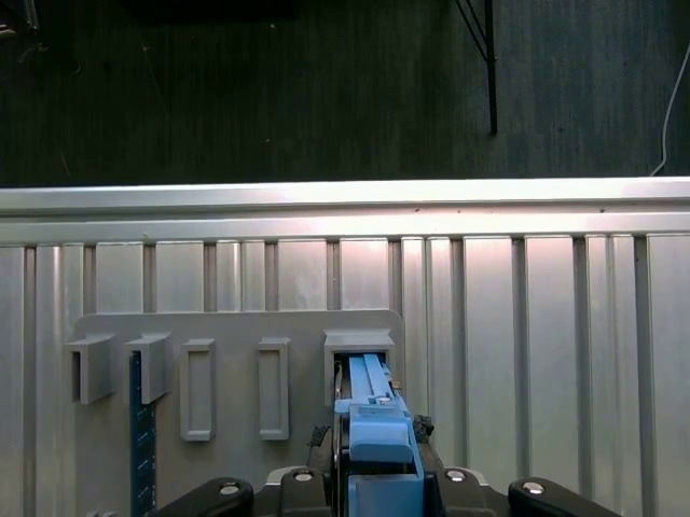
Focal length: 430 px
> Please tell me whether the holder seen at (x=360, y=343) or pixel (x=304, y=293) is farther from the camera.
pixel (x=304, y=293)
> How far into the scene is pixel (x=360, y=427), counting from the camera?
around 12.1 cm
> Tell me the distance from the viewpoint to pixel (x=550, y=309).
around 27.2 cm
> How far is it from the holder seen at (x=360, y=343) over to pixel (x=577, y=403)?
around 15.2 cm
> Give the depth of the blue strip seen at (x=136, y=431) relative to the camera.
around 24.0 cm
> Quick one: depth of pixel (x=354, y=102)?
around 110.6 cm
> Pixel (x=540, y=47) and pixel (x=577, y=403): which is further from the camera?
pixel (x=540, y=47)
